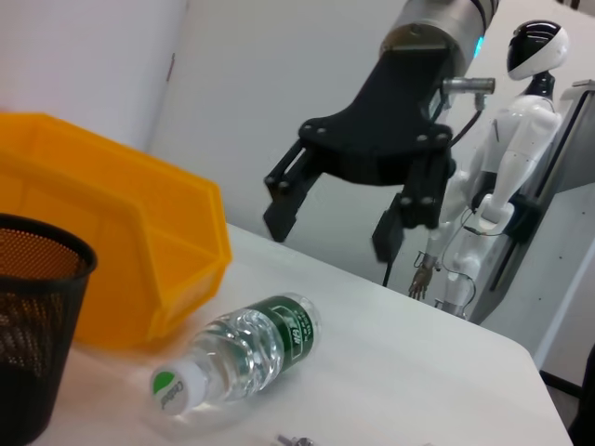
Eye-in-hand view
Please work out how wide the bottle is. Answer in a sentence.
A grasp on the bottle requires a jaw opening of about 2.3 inches.
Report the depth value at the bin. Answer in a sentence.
The bin sits 15.1 inches from the camera.
